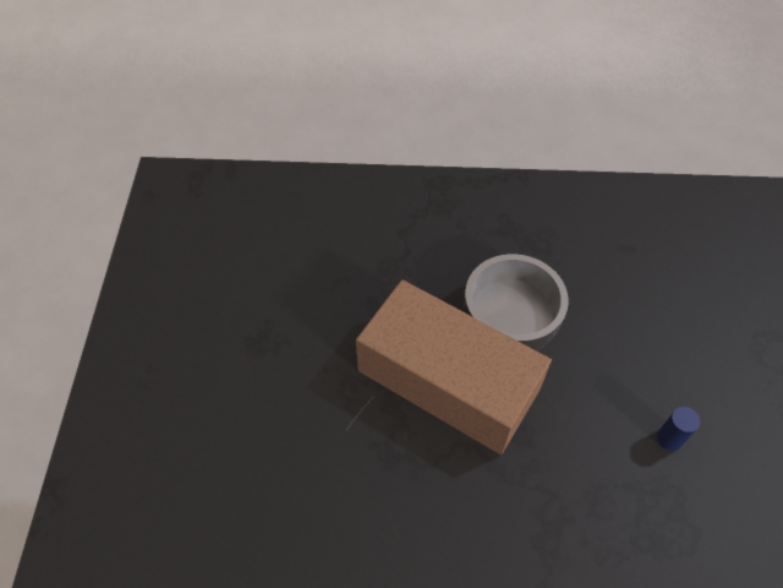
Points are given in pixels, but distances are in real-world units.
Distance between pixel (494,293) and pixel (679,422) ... 13.5cm
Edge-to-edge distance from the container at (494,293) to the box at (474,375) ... 0.5cm
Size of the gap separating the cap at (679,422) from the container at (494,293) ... 7.9cm
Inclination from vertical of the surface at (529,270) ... 3 deg
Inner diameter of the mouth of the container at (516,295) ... 5.4cm
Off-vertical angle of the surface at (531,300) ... 90 deg
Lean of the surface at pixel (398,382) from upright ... 0 deg
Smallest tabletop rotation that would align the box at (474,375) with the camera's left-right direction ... 33 deg
